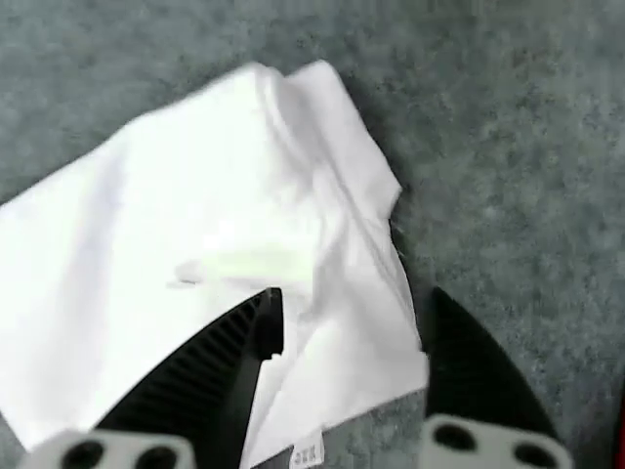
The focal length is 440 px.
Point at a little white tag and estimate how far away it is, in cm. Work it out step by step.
Position in the image: (309, 453)
Opposite edges: (293, 449), (323, 449)
Apparent span = 323 - 293 = 30 px
Physical span ~ 1.4 cm
Depth = focal length * physical span / apparent span = 440 * 1.4 / 30 = 20.5 cm
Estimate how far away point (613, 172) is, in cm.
18.1
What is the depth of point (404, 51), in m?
0.165
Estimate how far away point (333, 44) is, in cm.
16.4
